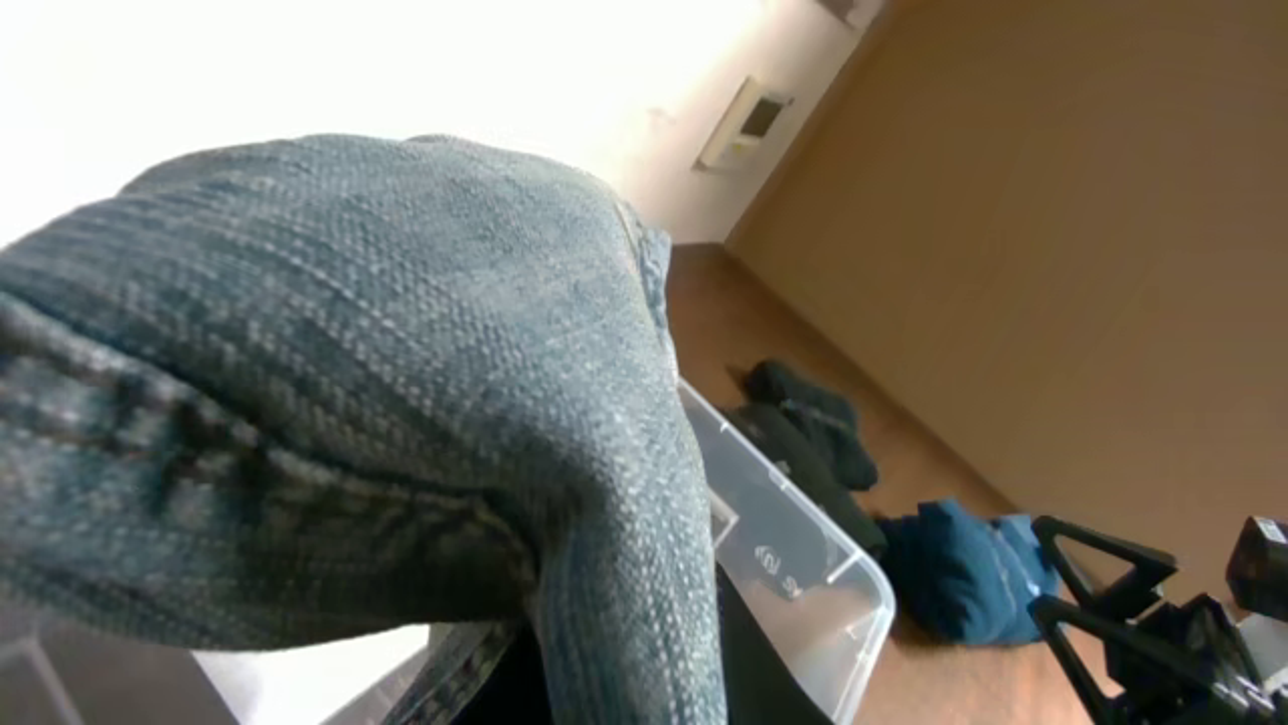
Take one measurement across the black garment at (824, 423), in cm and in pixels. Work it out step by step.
Physical size ≈ 17.4 cm
Endpoints: (759, 362), (877, 472)
Size in the image = √((877 − 759)² + (472 − 362)²) = 161 px
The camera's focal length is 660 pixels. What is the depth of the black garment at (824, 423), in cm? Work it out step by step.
Distance from the camera = focal length × physical size ÷ size in the image = 660 × 17.4 ÷ 161 = 71.3 cm
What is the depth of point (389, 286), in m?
0.067
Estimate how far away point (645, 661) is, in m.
0.060
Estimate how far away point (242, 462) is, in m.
0.064
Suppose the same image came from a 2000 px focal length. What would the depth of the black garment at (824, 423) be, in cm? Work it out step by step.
Distance from the camera = focal length × physical size ÷ size in the image = 2000 × 17.4 ÷ 161 = 216.1 cm
